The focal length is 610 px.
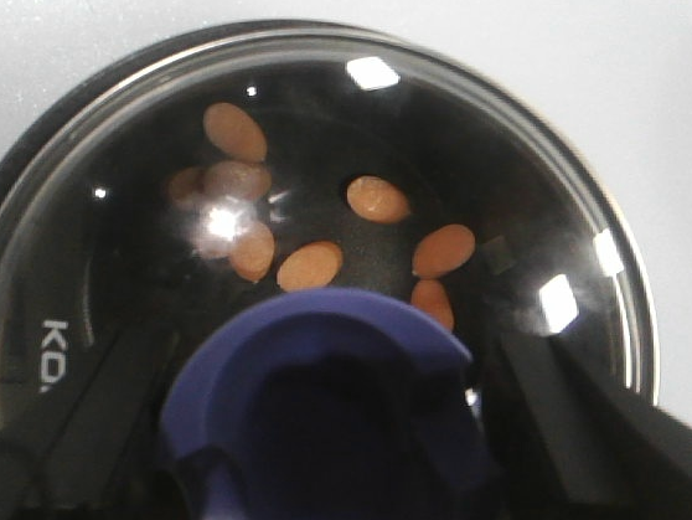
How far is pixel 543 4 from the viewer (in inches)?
9.37

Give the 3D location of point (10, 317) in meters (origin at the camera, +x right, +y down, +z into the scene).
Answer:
(-0.087, 0.015, 0.157)

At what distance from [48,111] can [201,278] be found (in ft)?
0.311

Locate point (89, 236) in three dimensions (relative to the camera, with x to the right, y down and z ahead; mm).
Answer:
(-89, -8, 210)

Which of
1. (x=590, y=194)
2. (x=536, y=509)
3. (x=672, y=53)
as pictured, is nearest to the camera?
(x=536, y=509)

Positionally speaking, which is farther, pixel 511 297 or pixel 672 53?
pixel 672 53

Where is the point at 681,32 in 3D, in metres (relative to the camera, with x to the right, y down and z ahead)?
(0.136, -0.092, 0.249)

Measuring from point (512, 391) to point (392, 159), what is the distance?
0.131 metres

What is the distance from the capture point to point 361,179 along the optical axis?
219mm

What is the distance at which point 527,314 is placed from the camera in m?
0.199

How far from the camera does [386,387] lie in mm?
102

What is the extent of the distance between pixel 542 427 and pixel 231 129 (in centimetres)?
15.6

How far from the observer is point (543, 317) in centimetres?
19.1

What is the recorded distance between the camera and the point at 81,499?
0.070 metres

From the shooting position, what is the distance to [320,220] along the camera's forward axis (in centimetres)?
22.1

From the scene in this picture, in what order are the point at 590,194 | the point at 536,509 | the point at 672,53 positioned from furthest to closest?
1. the point at 672,53
2. the point at 590,194
3. the point at 536,509

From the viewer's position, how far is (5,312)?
0.506ft

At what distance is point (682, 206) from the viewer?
0.259m

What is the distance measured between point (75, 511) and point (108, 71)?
101 mm

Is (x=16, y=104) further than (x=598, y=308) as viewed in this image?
Yes

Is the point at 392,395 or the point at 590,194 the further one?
the point at 590,194

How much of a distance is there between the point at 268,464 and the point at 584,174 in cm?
10.4

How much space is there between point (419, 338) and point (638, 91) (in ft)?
0.657
